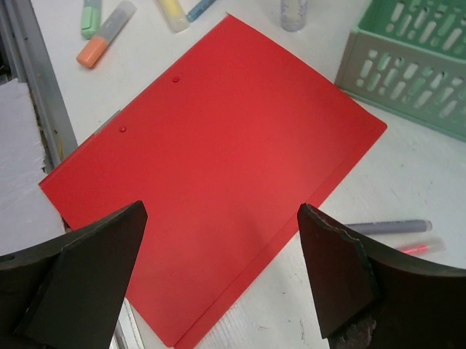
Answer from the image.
Query: Is the bottle at (296, 17) leftward or rightward of the gripper?
Result: right
Query: Please find the distance between the red folder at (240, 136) and the gripper's fingertips. [cm]
Result: 17.9
Query: how far is the highlighter at (86, 18) off the gripper centerline, left or right? [cm] Use signs: + is right.
Result: -20.7
